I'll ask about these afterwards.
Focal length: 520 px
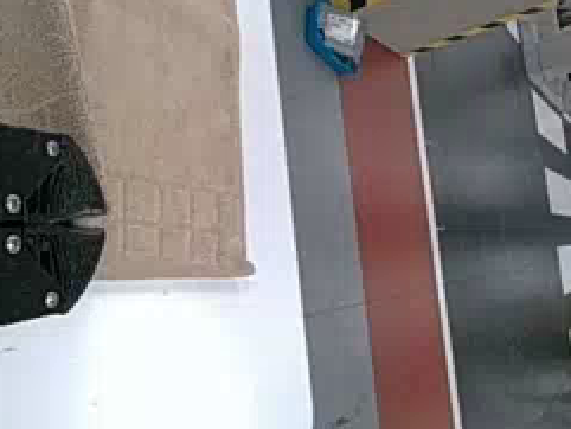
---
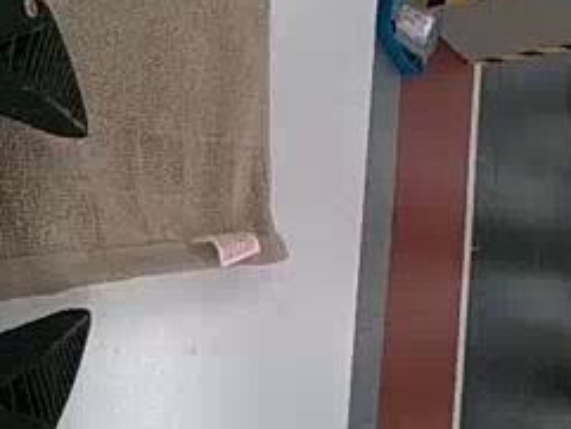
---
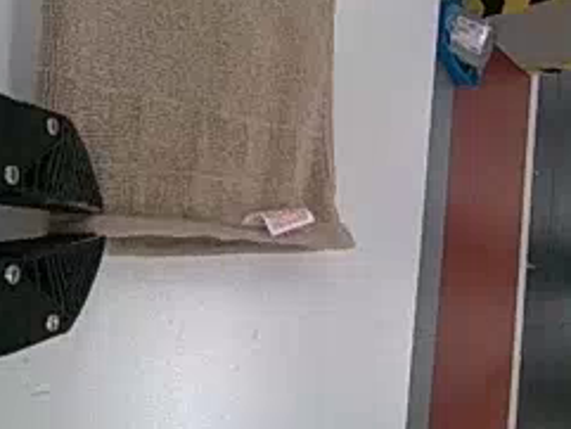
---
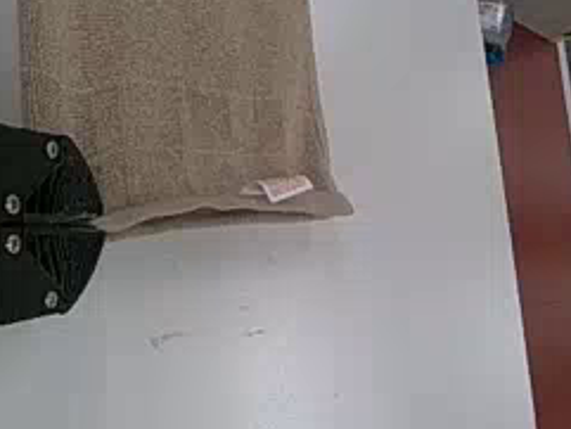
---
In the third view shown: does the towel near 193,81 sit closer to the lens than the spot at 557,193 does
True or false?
True.
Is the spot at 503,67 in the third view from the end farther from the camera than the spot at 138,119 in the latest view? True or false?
True.
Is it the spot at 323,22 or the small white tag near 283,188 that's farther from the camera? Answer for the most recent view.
spot at 323,22
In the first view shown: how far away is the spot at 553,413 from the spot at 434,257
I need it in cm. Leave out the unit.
280
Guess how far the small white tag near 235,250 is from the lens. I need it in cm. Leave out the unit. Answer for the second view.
28
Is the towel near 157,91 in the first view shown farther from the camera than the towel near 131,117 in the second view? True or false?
True.
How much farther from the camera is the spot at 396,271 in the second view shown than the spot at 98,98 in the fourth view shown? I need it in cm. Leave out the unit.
197
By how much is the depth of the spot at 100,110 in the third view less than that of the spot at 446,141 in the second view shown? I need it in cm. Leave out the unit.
238
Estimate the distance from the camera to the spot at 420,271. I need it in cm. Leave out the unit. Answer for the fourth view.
35
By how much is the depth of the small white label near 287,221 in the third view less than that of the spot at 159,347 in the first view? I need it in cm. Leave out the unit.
8
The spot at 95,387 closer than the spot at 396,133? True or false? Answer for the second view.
True.
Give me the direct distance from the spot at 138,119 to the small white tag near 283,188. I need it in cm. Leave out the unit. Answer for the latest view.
8
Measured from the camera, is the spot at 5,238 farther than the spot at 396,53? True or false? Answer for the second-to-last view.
False.
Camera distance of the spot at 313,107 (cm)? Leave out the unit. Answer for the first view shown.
212
